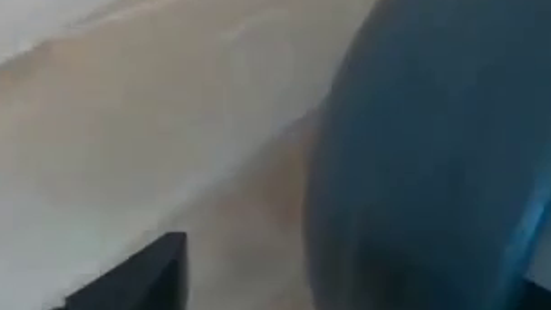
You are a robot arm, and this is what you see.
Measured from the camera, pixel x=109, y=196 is 139 mm away.
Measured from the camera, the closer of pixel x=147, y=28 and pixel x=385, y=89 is pixel x=385, y=89.
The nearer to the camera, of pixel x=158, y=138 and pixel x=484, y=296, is pixel x=484, y=296.
